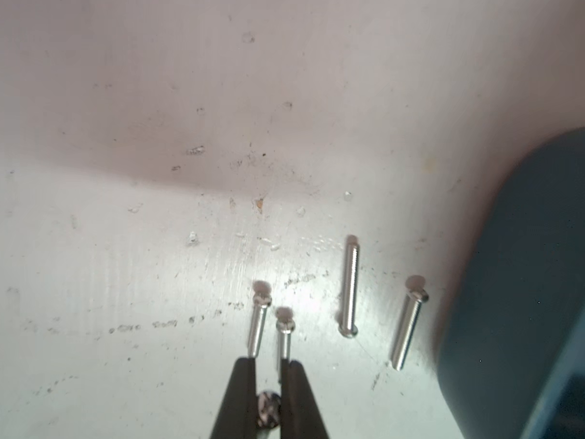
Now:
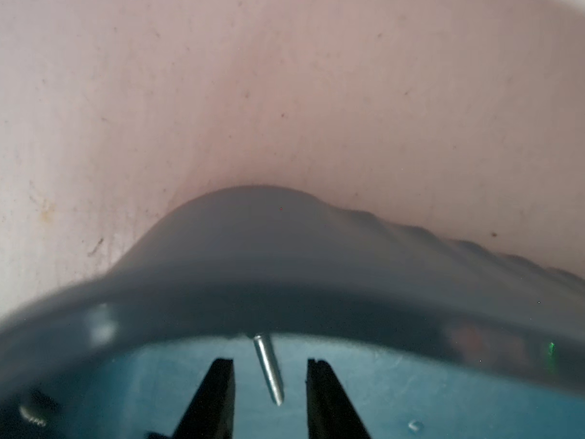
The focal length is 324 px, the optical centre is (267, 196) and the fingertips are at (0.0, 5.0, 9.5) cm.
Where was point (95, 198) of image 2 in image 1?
[461, 150]
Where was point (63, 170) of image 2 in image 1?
[446, 133]
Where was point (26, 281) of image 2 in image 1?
[402, 215]
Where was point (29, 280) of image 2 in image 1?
[405, 214]
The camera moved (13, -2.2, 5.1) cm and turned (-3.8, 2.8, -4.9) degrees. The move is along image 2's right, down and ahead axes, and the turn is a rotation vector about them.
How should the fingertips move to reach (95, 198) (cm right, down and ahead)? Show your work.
Same point in image 1: (461, 150)
Lens distortion: small
Corrected for the turn = (461, 150) rotated by (3.8, -2.8, 4.9) degrees = (446, 145)
Parallax in x = 446 - 95 = 351 px
Pixels from centre = 446 - 267 = 179 px
Depth = (focal length * move right - pixels from centre * move ahead) / parallax = (324 * 13 - 179 * 5.1) / 351 = (4212 - 912.9) / 351 = 3299.1 / 351 = 9.4 cm
Right of the camera = (x - centre x) * depth / focal length = (95 - 267) * 9.4 / 324 = -5.0 cm
Down from the camera = (y - centre y) * depth / focal length = (198 - 196) * 9.4 / 324 = 0.1 cm
Offset = (right, down, depth) - fingertips = (-5.0, 0.1, 9.4) - (0.0, 5.0, 9.5) = (-5.0, -4.9, -0.1) cm
Between the fingers? no
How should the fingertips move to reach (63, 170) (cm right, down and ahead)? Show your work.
Same point in image 1: (446, 133)
Lens distortion: small
Corrected for the turn = (446, 133) rotated by (3.8, -2.8, 4.9) degrees = (434, 127)
Parallax in x = 434 - 63 = 371 px
Pixels from centre = 434 - 267 = 167 px
Depth = (focal length * move right - pixels from centre * move ahead) / parallax = (324 * 13 - 167 * 5.1) / 371 = (4212 - 851.7) / 371 = 3360.3 / 371 = 9.1 cm
Right of the camera = (x - centre x) * depth / focal length = (63 - 267) * 9.1 / 324 = -5.7 cm
Down from the camera = (y - centre y) * depth / focal length = (170 - 196) * 9.1 / 324 = -0.7 cm
Offset = (right, down, depth) - fingertips = (-5.7, -0.7, 9.1) - (0.0, 5.0, 9.5) = (-5.7, -5.7, -0.4) cm
Between the fingers? no
